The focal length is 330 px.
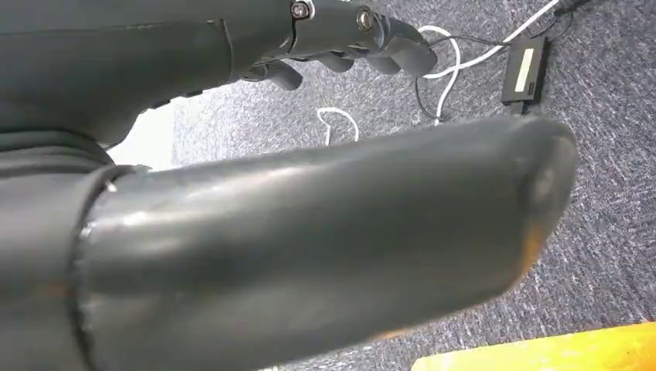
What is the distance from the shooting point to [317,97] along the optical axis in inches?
29.61

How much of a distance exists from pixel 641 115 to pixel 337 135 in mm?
473

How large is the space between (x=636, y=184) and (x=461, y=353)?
0.295 meters

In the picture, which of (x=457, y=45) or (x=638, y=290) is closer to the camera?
(x=638, y=290)

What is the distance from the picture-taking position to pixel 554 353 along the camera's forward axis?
386 millimetres

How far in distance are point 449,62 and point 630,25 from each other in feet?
0.750

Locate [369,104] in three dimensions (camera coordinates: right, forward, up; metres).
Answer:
(0.064, 0.646, 0.167)

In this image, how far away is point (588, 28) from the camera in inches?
16.84

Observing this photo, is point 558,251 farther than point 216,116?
No

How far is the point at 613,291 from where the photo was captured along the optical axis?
36.1 cm

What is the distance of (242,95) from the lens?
0.967 metres

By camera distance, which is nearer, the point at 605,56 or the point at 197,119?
the point at 605,56

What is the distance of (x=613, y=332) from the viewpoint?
355 millimetres

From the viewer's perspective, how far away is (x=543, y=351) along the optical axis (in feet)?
1.291

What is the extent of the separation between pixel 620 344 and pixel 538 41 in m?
0.383

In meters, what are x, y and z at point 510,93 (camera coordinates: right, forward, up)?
(0.244, 0.463, 0.136)

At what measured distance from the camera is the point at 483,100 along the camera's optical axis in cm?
50.6

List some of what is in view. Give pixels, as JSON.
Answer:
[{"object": "white cable", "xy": [466, 65]}]
